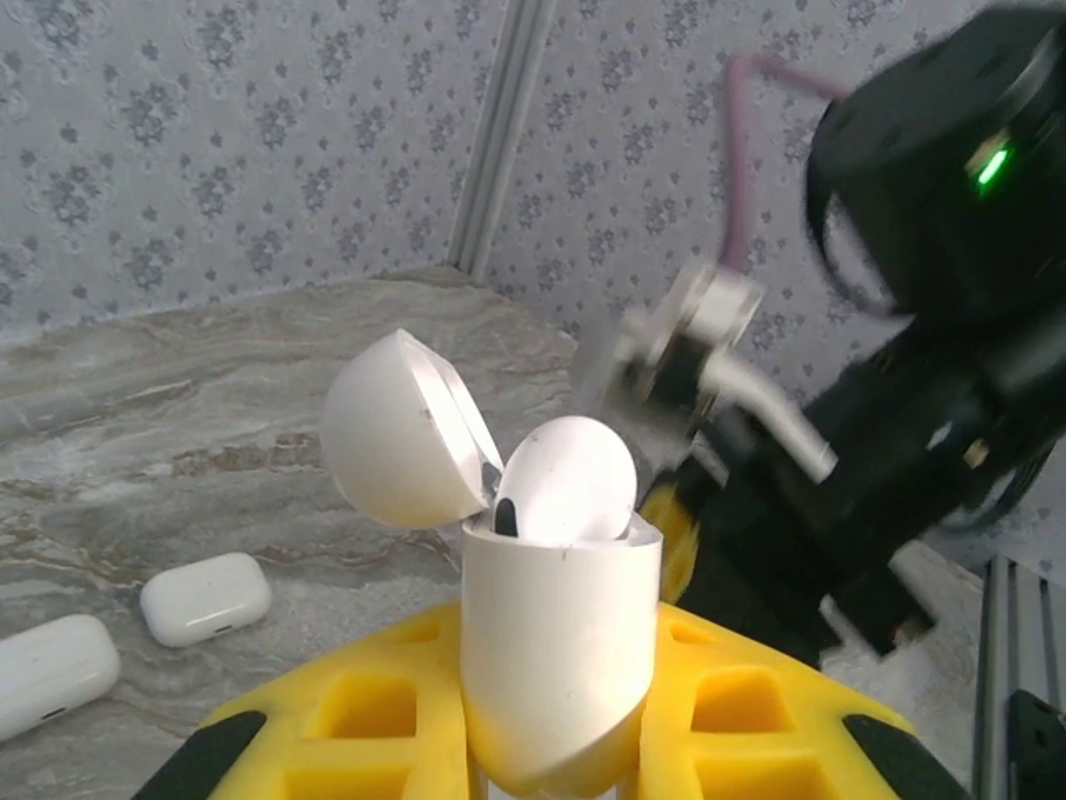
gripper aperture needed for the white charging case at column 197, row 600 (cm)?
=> 4.0 centimetres
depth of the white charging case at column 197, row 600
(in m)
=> 0.333 metres
